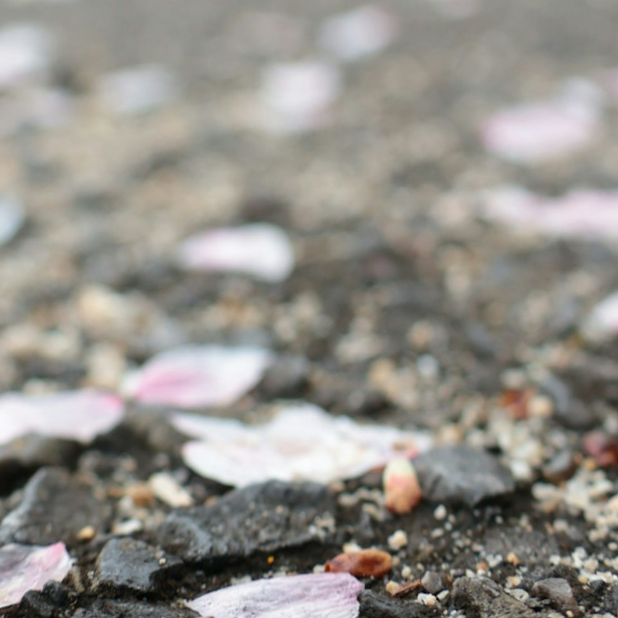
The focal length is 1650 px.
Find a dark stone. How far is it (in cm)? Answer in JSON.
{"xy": [250, 524], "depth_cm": 10.0}
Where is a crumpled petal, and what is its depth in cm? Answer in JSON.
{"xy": [290, 446], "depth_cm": 11.0}
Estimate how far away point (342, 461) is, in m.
0.11
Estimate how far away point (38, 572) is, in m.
0.10
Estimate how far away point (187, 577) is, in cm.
9.6
